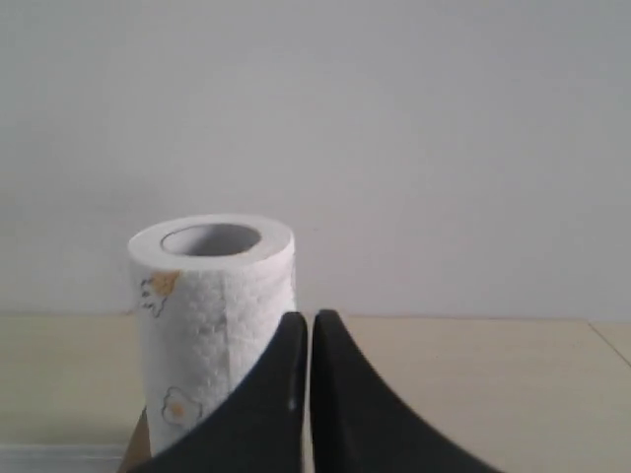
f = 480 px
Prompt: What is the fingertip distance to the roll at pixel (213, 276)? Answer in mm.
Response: 102 millimeters.

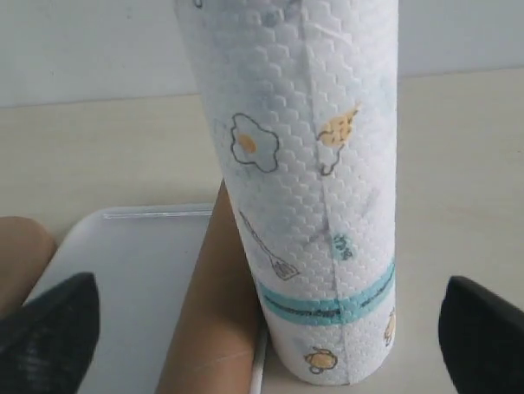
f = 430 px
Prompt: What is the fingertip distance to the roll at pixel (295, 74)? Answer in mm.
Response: 73 millimeters.

